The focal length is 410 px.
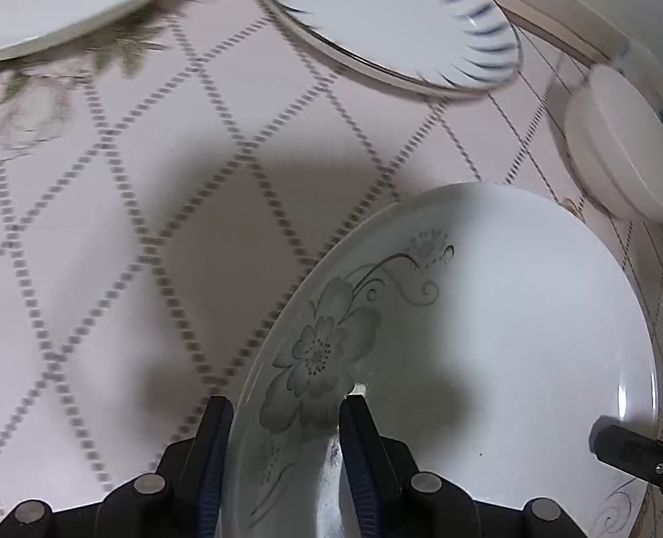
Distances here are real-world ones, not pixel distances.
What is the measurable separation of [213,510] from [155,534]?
0.056 ft

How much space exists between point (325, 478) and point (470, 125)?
0.687ft

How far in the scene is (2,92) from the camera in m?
0.157

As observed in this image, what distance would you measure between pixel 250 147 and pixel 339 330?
110 millimetres

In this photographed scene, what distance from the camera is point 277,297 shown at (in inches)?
6.53

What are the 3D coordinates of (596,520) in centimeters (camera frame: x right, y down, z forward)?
(12.6, 10.9, 12.8)

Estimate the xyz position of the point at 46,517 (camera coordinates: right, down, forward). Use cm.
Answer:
(-5.4, 4.8, 5.3)

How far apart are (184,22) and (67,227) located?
14.2 centimetres

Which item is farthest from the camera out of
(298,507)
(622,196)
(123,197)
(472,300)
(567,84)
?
(567,84)

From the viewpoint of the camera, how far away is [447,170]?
0.210m

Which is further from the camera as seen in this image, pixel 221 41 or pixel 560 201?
pixel 560 201

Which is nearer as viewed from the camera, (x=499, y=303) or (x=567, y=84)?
(x=499, y=303)

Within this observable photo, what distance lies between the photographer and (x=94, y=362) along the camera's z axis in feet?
0.452

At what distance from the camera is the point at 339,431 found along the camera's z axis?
0.115 metres

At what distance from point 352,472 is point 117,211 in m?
0.141

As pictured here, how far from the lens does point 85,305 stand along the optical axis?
0.143 meters

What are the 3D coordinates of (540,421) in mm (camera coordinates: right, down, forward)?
(89, 61, 144)

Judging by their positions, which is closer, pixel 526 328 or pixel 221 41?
pixel 526 328

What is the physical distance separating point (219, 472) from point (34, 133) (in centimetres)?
18.5

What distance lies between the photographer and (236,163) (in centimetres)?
17.9

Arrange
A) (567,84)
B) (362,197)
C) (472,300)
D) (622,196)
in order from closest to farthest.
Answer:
(472,300) < (362,197) < (622,196) < (567,84)

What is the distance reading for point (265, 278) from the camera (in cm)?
16.7

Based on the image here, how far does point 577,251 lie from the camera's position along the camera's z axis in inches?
5.61
